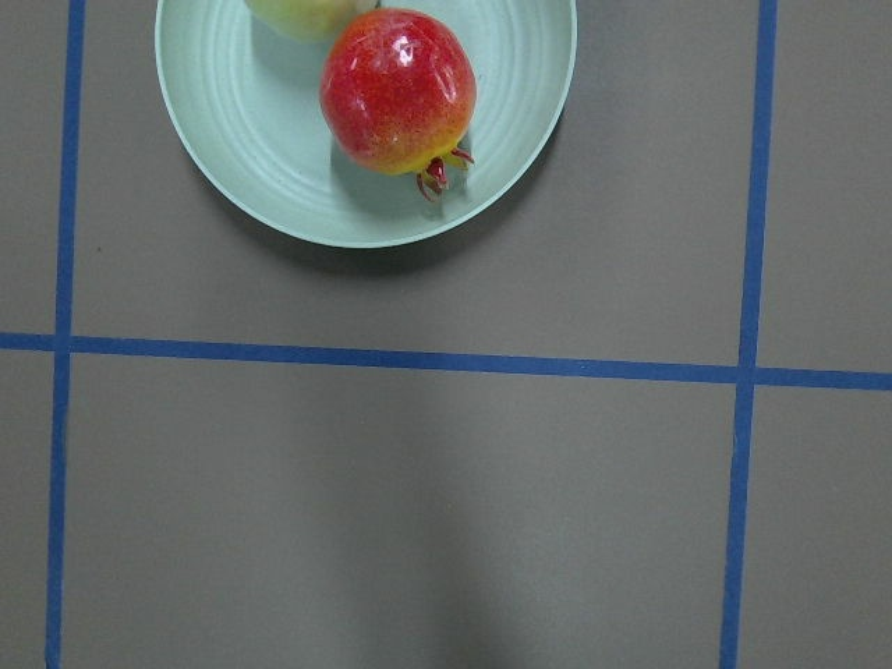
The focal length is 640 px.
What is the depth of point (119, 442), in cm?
39.0
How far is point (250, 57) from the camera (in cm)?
36.9
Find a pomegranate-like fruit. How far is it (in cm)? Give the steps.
Position in the image: (400, 92)
Endpoints: (329, 57), (467, 127)
Apparent span = sqrt((467 - 329)^2 + (127 - 57)^2) = 155 px
Real span: about 7.5 cm
Depth = focal length * real span / apparent span = 640 * 7.5 / 155 = 31.0 cm
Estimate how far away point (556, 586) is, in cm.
38.0
